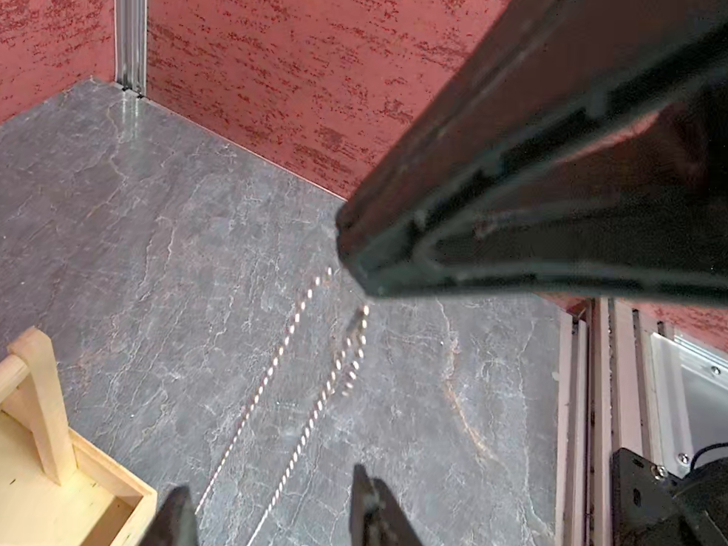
> Along the viewing direction, how far away is the spot at pixel column 443, row 467? Give it in cm. No need to be exact. Digits only.
47
> Along the viewing direction, how far away is the spot at pixel column 15, row 276? Give it in cm. No need to be exact. Digits only.
43
> Along the viewing direction, how far away is the spot at pixel column 562, row 411? Give it in cm. No need to be exact. Digits only.
56
> Along the viewing direction, how far away is the spot at pixel column 226, row 55? Give it in cm. No need to be exact. Digits only.
66
> Along the viewing direction, how far away is the spot at pixel column 653, row 334? Give it in cm. No need to be exact. Digits only.
68
